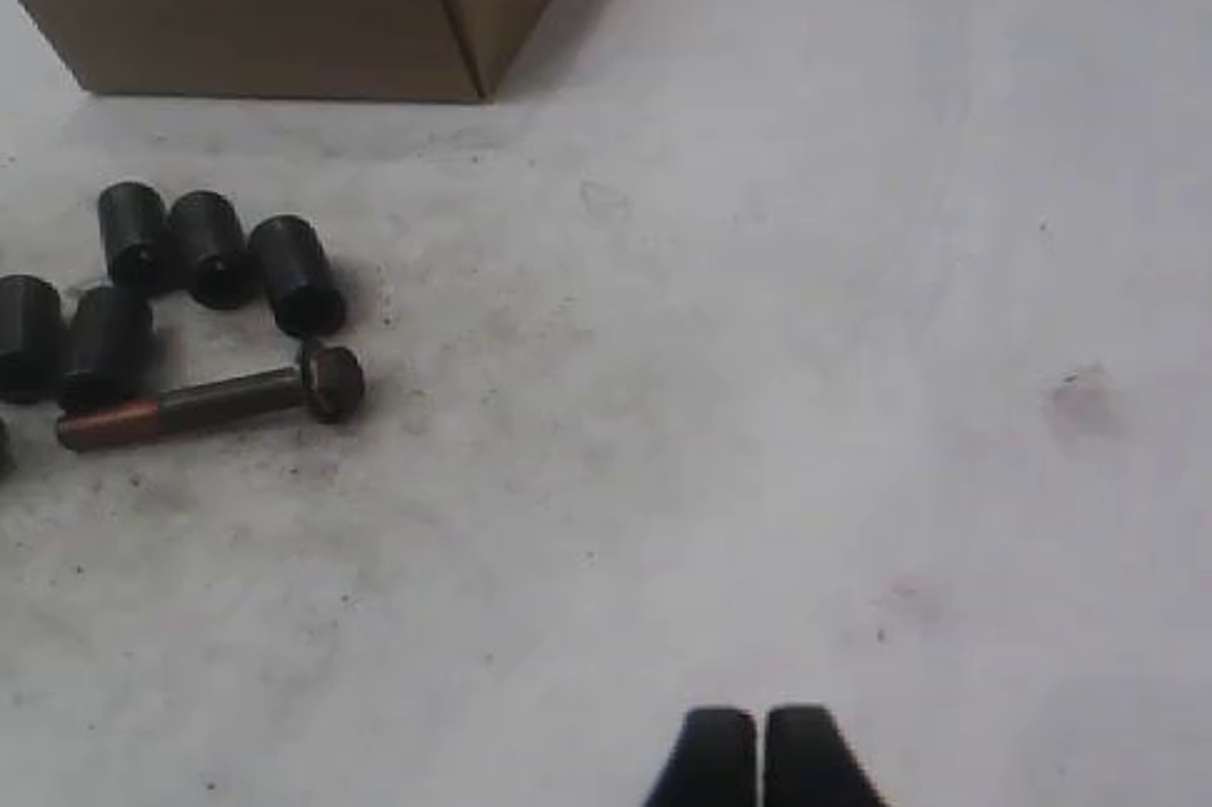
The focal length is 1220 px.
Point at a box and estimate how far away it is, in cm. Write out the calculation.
Location: (203, 3)
Opposite edges: (26, 6), (543, 6)
Size in the image = 543 - 26 = 517 px
Real size ~ 16.5 cm
Depth = focal length * real size / size in the image = 1220 * 16.5 / 517 = 38.9 cm
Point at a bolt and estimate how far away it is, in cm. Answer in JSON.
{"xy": [326, 378], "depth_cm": 28.7}
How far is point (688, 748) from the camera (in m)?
0.10
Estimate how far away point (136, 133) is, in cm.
39.0
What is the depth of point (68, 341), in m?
0.31
